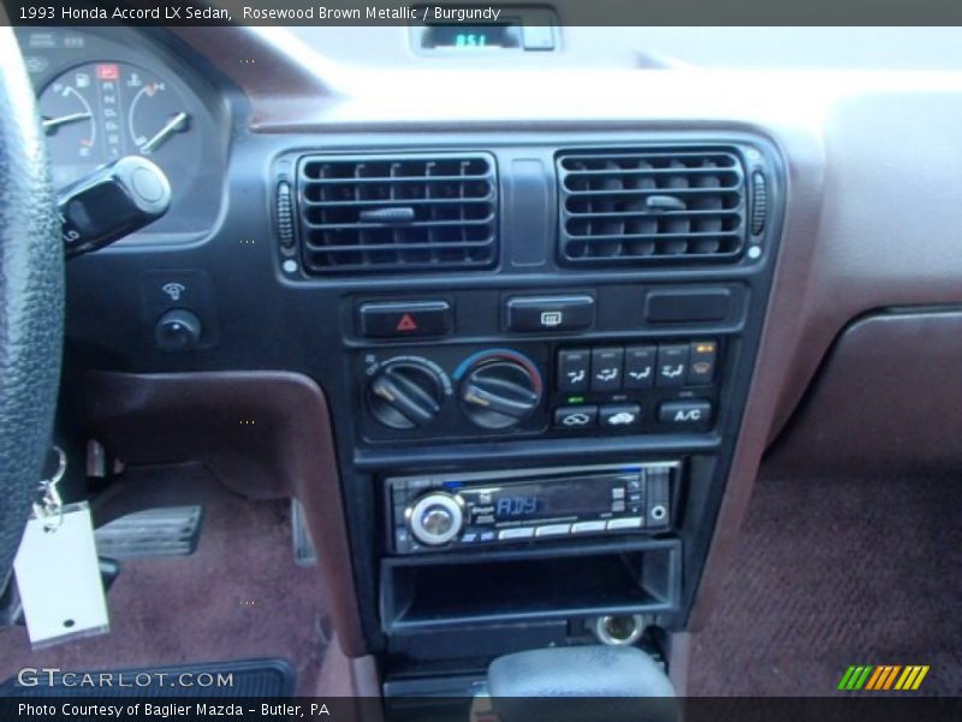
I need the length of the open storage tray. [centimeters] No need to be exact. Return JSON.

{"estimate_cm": 20}

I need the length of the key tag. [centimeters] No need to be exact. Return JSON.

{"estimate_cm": 11}

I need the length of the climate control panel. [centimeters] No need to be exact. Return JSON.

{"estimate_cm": 21}

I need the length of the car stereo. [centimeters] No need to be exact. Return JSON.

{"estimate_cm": 17}

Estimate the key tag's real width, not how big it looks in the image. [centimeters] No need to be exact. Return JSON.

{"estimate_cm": 5}

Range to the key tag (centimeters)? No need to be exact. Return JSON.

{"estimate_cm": 83}

